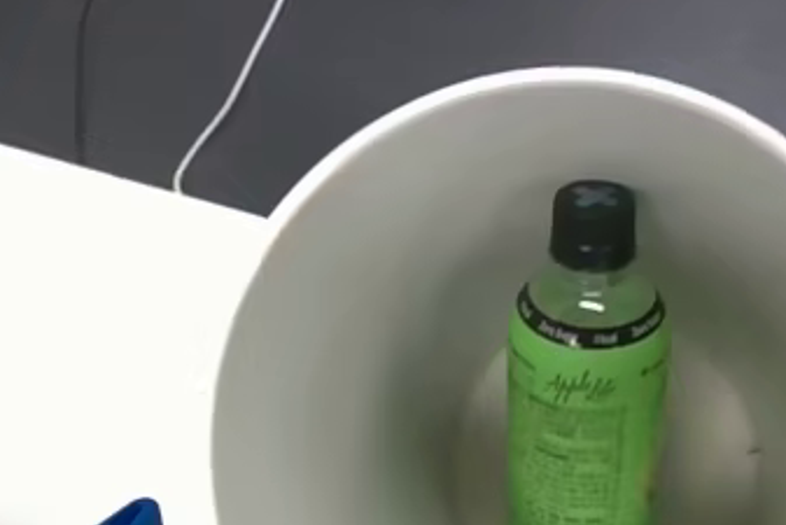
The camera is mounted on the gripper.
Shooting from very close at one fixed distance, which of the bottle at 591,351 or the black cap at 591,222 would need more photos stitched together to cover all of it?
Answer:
The bottle.
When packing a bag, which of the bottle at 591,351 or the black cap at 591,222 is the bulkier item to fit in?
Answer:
The bottle.
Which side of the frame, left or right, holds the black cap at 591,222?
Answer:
Right.
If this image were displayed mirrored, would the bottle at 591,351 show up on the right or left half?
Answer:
Left.
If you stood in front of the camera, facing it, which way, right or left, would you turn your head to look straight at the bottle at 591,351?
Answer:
Left.
